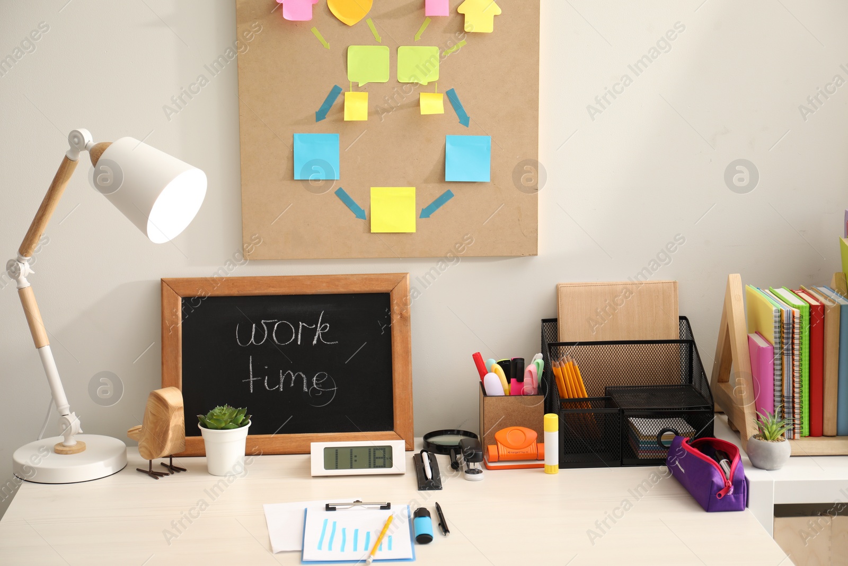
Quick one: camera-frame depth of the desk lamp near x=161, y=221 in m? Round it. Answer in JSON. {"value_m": 1.3}
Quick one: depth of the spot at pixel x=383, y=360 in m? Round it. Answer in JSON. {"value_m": 1.6}
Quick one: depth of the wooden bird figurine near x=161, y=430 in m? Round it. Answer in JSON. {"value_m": 1.4}
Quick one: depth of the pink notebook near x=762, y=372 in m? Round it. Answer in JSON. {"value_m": 1.5}
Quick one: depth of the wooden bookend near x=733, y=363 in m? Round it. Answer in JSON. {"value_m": 1.5}
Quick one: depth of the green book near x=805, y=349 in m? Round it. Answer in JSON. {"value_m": 1.5}
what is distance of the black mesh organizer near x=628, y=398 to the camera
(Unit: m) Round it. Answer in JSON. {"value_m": 1.5}
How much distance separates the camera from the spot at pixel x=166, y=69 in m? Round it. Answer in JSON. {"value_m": 1.5}
